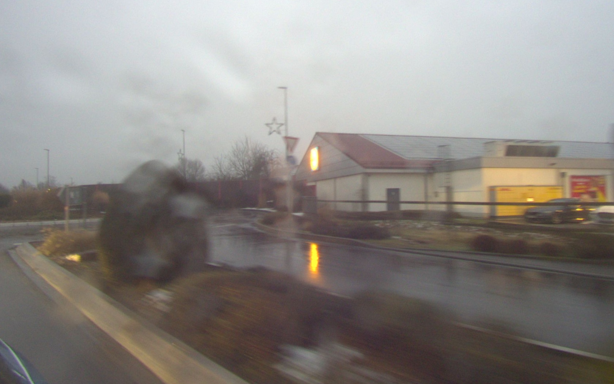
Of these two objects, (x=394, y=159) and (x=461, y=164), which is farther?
(x=394, y=159)

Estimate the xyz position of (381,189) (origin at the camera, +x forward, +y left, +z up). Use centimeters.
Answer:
(2802, -576, 20)

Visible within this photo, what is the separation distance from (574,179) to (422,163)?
10.3m

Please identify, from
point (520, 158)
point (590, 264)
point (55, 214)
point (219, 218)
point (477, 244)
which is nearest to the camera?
point (219, 218)

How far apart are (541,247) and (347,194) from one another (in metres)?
23.2

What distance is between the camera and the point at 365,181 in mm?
27645

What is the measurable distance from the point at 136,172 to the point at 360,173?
23339 millimetres

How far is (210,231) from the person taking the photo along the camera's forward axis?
230 inches

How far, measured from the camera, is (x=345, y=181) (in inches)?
1243

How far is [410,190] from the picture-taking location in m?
28.6

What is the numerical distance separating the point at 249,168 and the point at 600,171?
51597mm

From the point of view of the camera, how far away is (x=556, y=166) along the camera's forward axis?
2513 centimetres

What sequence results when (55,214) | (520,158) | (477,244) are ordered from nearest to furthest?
(477,244), (55,214), (520,158)

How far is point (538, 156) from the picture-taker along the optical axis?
87.7 ft

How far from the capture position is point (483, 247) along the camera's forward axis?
29.7ft

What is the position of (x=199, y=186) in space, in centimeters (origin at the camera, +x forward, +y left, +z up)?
(591, 175, 9)

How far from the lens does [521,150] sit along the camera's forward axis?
26.1 meters

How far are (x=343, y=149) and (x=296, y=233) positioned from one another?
2143 cm

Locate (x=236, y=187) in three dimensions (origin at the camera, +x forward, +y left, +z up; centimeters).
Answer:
(3826, 737, 50)

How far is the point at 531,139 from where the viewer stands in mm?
26619

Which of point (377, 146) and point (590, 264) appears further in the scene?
point (377, 146)

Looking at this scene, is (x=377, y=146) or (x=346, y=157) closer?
(x=346, y=157)

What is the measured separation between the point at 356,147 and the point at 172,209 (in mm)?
29705
